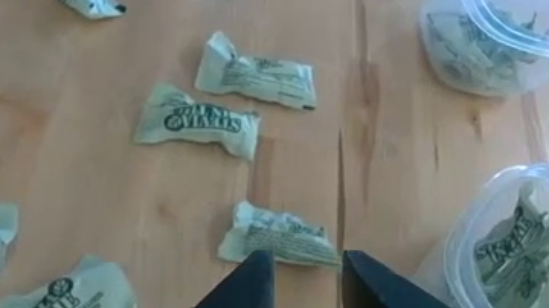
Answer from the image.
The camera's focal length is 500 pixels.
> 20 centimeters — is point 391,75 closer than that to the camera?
Nope
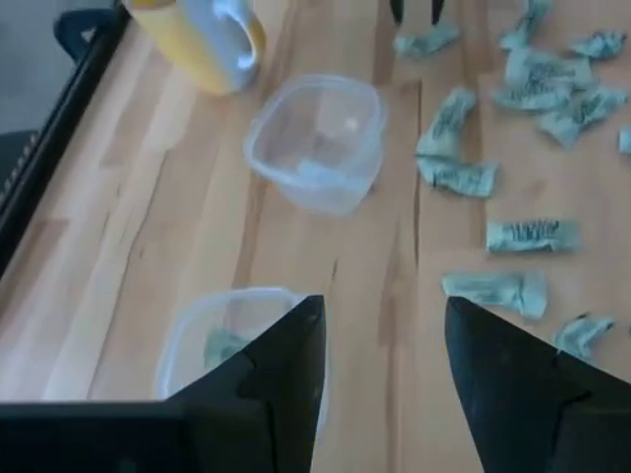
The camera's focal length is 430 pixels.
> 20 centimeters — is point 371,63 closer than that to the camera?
Nope
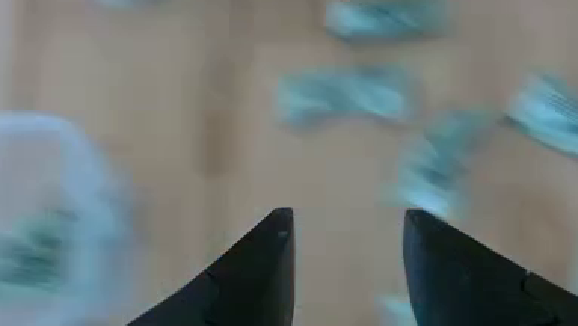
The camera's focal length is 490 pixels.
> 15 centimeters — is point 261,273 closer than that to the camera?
Yep
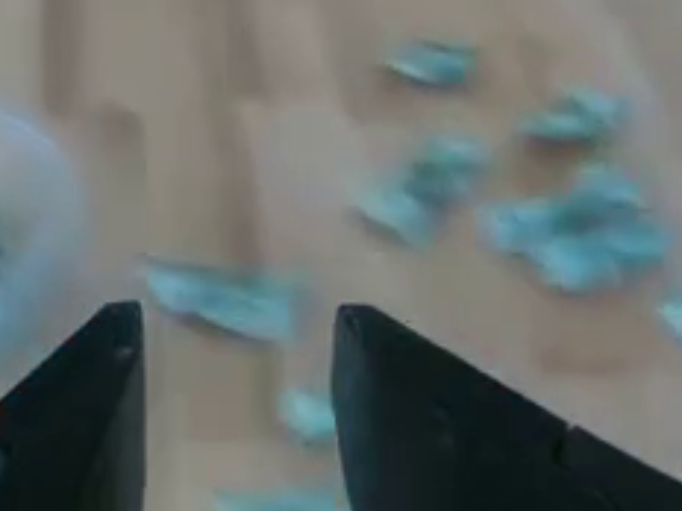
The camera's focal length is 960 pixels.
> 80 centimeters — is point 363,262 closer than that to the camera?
Yep
